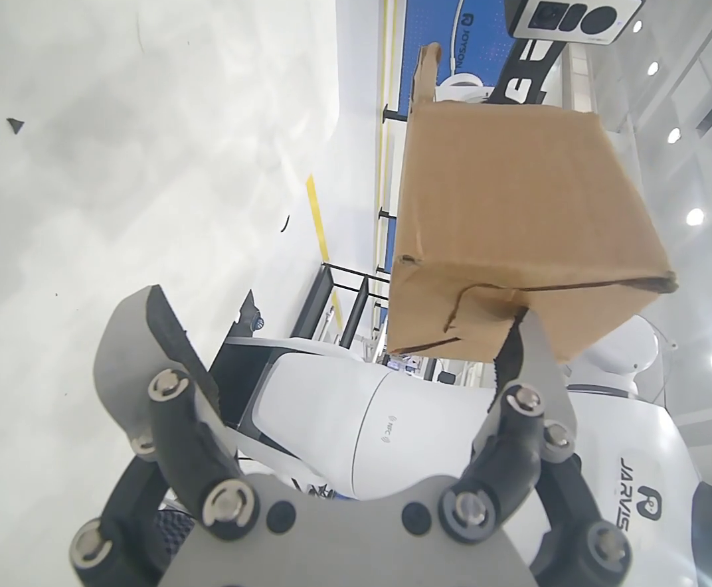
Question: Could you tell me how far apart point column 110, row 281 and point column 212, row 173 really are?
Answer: 13.8 centimetres

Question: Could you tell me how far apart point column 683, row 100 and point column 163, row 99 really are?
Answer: 638.7 centimetres

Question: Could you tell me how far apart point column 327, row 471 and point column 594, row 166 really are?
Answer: 50.0 centimetres

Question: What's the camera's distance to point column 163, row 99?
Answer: 22.2 centimetres

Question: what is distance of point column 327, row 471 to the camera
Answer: 47.7 centimetres

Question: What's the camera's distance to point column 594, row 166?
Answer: 11.4 centimetres

